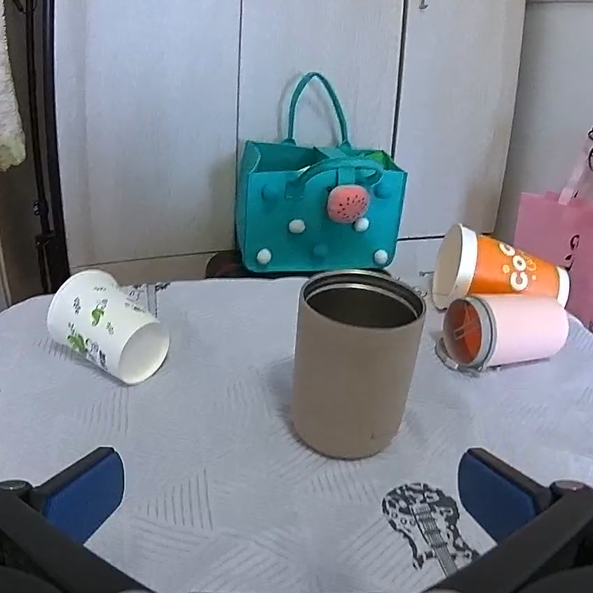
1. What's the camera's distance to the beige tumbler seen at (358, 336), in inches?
11.1
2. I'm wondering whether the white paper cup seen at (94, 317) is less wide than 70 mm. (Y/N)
Y
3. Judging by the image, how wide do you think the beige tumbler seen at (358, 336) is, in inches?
2.8
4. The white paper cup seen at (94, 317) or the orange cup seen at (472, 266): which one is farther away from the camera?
orange cup
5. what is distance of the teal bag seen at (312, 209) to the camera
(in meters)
0.889
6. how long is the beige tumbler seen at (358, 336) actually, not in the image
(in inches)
4.7
